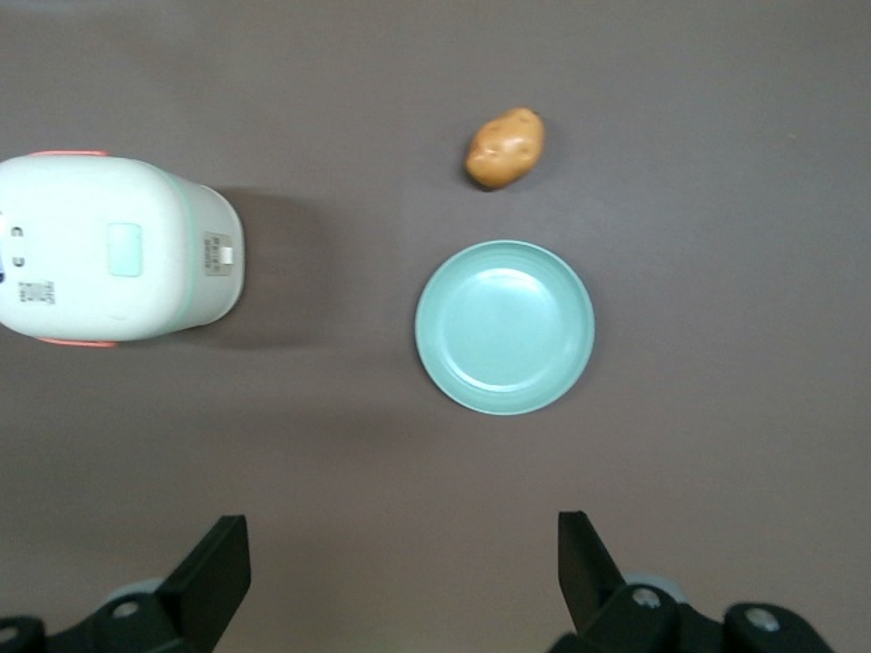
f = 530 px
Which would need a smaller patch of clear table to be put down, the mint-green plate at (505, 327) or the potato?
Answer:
the potato
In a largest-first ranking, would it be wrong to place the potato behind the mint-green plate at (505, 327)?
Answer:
no
